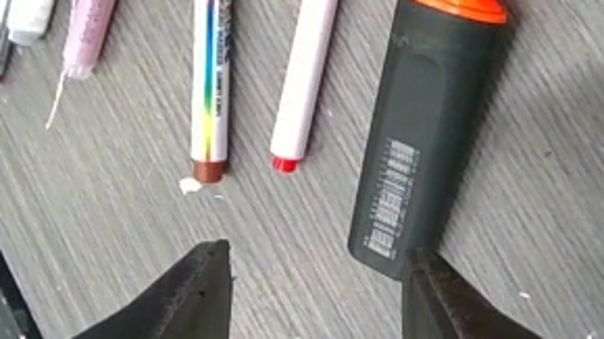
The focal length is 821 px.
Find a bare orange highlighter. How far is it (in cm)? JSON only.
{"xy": [423, 138], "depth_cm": 20.0}
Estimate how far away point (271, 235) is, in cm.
25.3
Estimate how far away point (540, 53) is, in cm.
19.4
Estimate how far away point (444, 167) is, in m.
0.202
